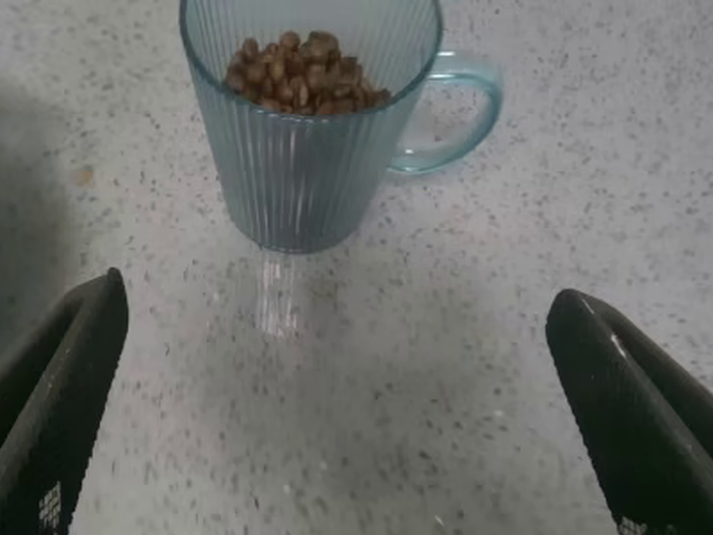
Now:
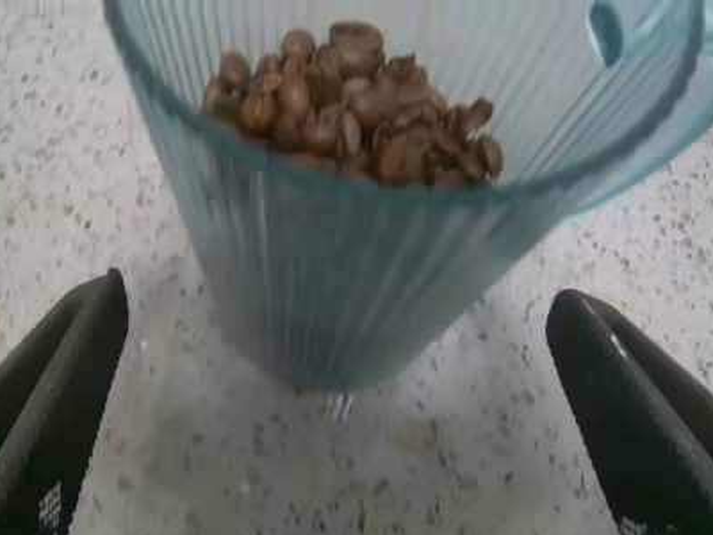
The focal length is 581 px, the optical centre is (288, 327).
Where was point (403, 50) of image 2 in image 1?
[350, 52]
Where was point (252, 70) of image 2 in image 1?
[259, 51]
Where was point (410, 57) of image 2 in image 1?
[354, 58]
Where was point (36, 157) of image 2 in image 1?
[135, 76]
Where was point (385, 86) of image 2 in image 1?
[335, 72]
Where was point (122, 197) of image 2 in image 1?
[182, 113]
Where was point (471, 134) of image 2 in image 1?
[375, 109]
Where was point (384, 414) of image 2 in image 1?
[308, 273]
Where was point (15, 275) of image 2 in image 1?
[108, 149]
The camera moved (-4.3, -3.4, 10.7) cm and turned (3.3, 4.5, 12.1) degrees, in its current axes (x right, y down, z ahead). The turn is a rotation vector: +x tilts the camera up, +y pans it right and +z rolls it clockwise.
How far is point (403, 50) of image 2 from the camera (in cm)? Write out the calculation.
Same point in image 1: (350, 52)
Lens distortion: small
Without the rotation = (350, 52) rotated by (-3.3, -4.5, -12.1) degrees = (250, 90)
Parallax in x = 250 − 403 = -153 px
Pixels from centre = 250 − 288 = -38 px
Depth = (focal length × move right − pixels from centre × move ahead) / parallax = (581 × (-4.3) − (-38) × 10.7) / (-153) = (-2498.3 − (-406.6)) / (-153) = -2091.7 / (-153) = 13.7 cm
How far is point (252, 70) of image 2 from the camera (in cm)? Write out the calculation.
Same point in image 1: (259, 51)
Lens distortion: small
Without the rotation = (259, 51) rotated by (-3.3, -4.5, -12.1) degrees = (161, 105)
Parallax in x = 161 − 252 = -91 px
Pixels from centre = 161 − 288 = -127 px
Depth = (focal length × move right − pixels from centre × move ahead) / parallax = (581 × (-4.3) − (-127) × 10.7) / (-91) = (-2498.3 − (-1358.9)) / (-91) = -1139.4 / (-91) = 12.5 cm
